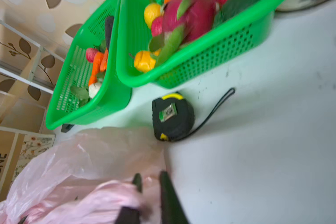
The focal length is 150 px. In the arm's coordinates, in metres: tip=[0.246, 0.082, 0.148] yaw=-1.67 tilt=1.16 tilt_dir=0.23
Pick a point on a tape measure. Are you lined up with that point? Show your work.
Tape measure: at (173, 116)
Spot straight below the gripper: (216, 189)
Gap right in the image ≈ -0.032 m
Gap up in the image ≈ 0.091 m
Image right, in the arm's axes = (cos(yaw), sin(yaw)) = (cos(-1.67), sin(-1.67)) = (-0.099, -0.995)
Image up, in the arm's axes = (-sin(yaw), cos(yaw)) = (0.995, -0.099)
Move = gap right · image right + gap up · image up = -0.032 · (-0.099, -0.995) + 0.091 · (0.995, -0.099) = (0.094, 0.023) m
Target = tip + move = (0.246, 0.082) + (0.094, 0.023) = (0.340, 0.105) m
Length of the move = √(0.094² + 0.023²) = 0.097 m
Lined up (within 0.02 m)? 0.097 ≥ 0.02, so no
